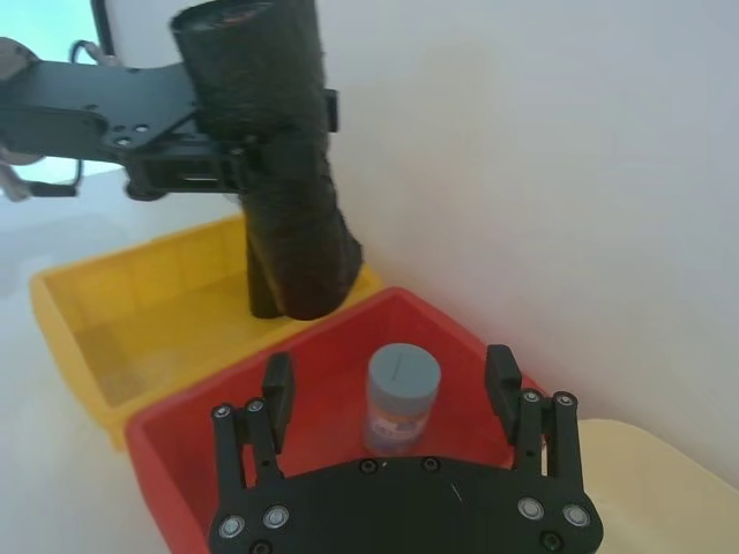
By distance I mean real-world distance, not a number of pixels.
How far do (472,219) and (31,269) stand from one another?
45.4 cm

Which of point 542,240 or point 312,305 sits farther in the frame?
point 542,240

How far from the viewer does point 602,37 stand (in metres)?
0.251

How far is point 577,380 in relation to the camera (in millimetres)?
340

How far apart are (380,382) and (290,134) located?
18.2 centimetres

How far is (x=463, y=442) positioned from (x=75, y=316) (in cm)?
35.1

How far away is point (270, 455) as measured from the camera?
0.130 meters

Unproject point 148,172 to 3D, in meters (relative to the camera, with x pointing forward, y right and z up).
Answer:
(0.176, -0.087, 0.041)

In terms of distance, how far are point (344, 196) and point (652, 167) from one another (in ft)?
0.965

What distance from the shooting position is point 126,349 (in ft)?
1.312

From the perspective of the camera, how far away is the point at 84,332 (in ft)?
1.330

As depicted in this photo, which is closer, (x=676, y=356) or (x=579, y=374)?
(x=676, y=356)

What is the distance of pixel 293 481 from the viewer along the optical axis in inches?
4.43

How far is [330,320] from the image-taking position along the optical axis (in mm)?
364

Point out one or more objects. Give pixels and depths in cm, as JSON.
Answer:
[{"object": "garbage bag", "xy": [283, 173], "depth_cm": 18.6}]

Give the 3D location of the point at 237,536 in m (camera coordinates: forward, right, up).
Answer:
(0.102, -0.030, -0.059)

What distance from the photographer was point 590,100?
0.876ft

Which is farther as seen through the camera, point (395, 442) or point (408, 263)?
point (408, 263)
